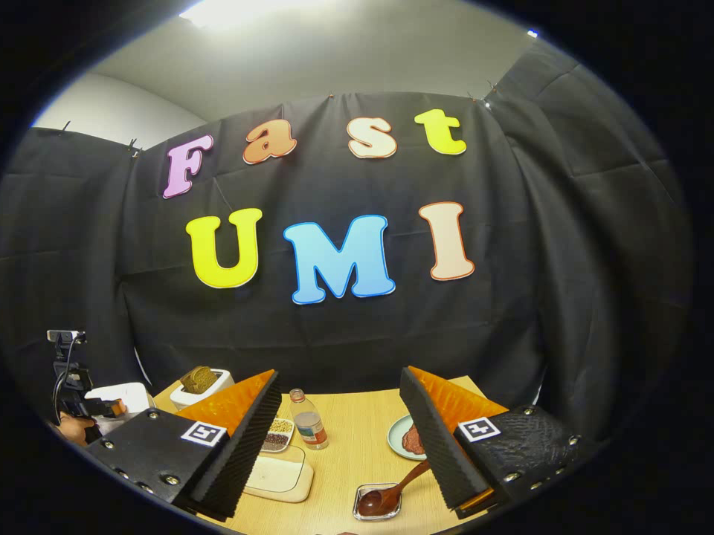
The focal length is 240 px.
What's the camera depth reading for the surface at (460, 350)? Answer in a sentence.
Measured from the camera, the surface at (460, 350) is 75.4 centimeters away.

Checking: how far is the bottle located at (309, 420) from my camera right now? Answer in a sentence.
The range from the camera to the bottle located at (309, 420) is 40.2 centimeters.

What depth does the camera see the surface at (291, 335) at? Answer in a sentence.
The distance between the lens and the surface at (291, 335) is 78.0 centimeters.

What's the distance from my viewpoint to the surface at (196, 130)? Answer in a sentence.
The photo places the surface at (196, 130) at a depth of 79.0 centimeters.

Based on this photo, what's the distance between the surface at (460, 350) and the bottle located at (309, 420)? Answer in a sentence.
The Euclidean distance from the surface at (460, 350) to the bottle located at (309, 420) measures 58.8 centimeters.

